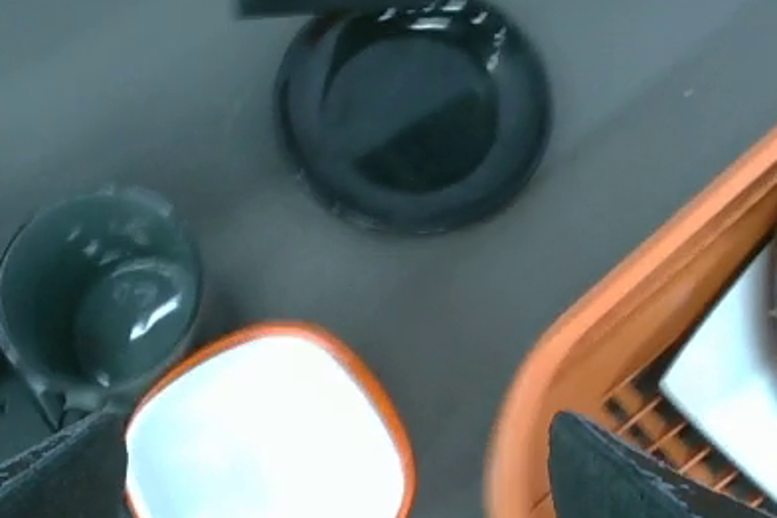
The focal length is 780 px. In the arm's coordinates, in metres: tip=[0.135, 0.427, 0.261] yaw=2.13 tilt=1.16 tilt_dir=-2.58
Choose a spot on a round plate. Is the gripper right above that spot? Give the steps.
Round plate: pixel (410, 109)
Going straight down, the gripper lands at: (346, 498)
Gap right in the picture ≈ 0.034 m
Gap up in the picture ≈ 0.213 m
Picture right, in the arm's axes = (cos(yaw), sin(yaw)) = (cos(2.13), sin(2.13)) = (-0.531, 0.848)
Picture up, in the arm's axes = (-sin(yaw), cos(yaw)) = (-0.848, -0.531)
Move = gap right · picture right + gap up · picture up = 0.034 · (-0.531, 0.848) + 0.213 · (-0.848, -0.531) = (-0.199, -0.084) m
Goal = tip + move = (0.135, 0.427) + (-0.199, -0.084) = (-0.064, 0.343) m
Length of the move = √((-0.199)² + (-0.084)²) = 0.216 m
Lined up (within 0.02 m)? 0.216 ≥ 0.02, so no
